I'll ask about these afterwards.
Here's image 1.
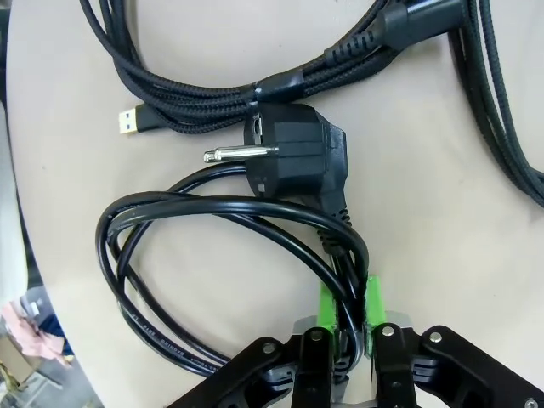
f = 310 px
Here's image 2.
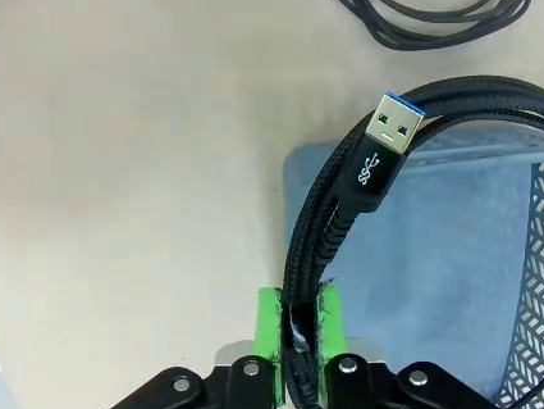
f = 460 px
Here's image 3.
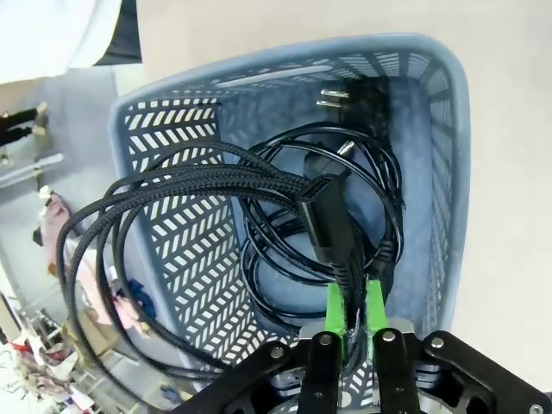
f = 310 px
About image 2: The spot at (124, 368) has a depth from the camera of fourteen inches.
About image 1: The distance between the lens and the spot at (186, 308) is seven inches.
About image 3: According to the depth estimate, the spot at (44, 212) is eighty-nine inches from the camera.
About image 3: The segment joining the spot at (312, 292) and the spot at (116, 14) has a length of sixteen inches.
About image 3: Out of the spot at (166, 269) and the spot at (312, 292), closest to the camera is the spot at (166, 269).
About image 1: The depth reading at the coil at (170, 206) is five inches.
